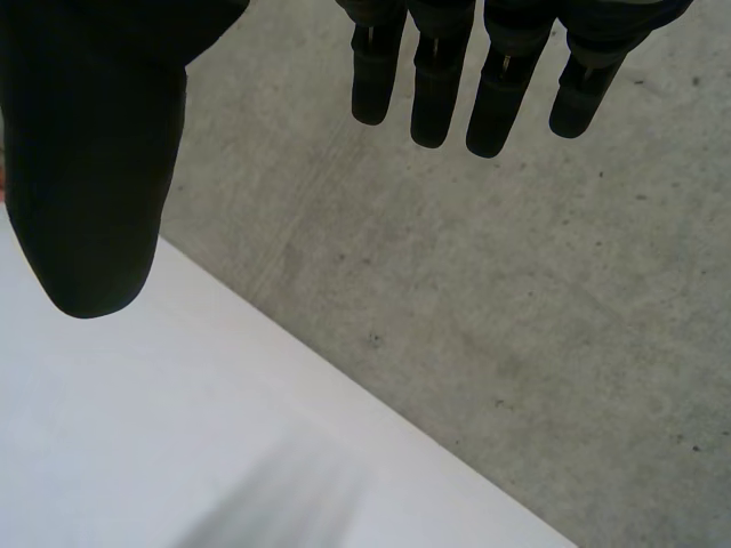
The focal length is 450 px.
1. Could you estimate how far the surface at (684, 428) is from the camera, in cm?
58.8 cm
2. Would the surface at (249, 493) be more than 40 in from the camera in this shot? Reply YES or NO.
NO
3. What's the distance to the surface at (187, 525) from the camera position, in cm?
32.5 cm
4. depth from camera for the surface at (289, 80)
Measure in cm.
70.3 cm
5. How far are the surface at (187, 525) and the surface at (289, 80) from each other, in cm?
61.4 cm
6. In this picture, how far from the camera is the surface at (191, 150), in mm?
759 mm
